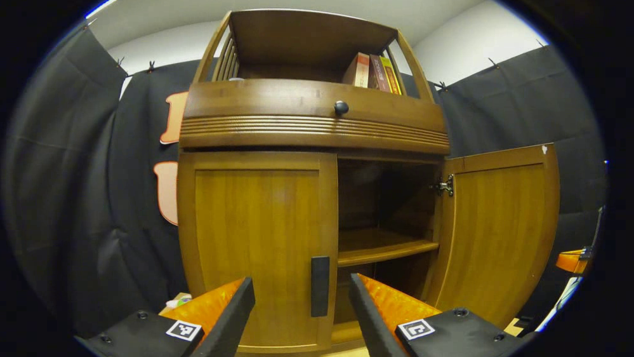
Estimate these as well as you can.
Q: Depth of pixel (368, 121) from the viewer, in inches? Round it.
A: 14 in
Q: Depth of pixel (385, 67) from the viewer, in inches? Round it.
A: 24 in
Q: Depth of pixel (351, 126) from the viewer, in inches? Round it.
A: 14 in
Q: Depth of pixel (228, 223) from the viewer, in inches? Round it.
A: 12 in
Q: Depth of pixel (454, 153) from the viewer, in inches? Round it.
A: 38 in
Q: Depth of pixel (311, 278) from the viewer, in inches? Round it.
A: 12 in
